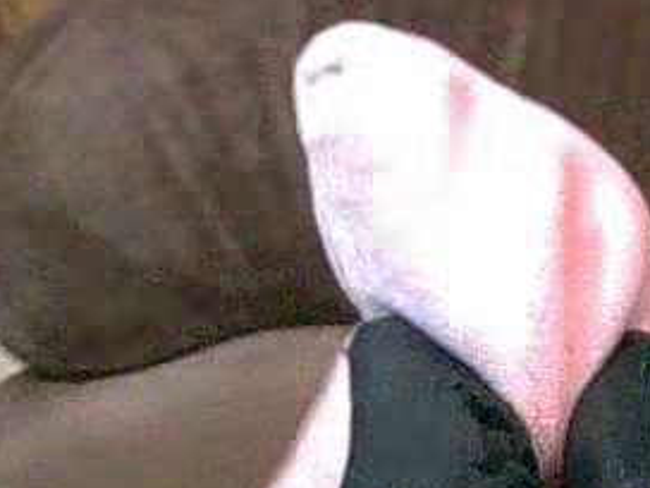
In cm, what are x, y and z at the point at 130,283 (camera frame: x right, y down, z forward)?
(-16.1, 3.4, 83.9)

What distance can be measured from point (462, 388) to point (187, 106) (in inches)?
29.75

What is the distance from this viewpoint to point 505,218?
0.277ft

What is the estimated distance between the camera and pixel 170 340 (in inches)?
34.23

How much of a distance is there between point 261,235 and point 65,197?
0.158 metres

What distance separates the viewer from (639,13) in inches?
24.50

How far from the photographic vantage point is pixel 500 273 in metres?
0.081

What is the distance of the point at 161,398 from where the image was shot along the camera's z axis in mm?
811

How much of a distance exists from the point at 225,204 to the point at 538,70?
0.959ft

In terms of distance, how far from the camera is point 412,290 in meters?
0.085

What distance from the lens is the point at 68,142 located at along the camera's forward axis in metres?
0.804

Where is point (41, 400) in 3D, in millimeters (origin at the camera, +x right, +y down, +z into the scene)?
(-235, 133, 846)

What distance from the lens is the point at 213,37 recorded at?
2.652 ft

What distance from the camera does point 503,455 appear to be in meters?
0.067

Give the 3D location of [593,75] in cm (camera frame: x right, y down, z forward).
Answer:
(18.1, -11.4, 64.4)
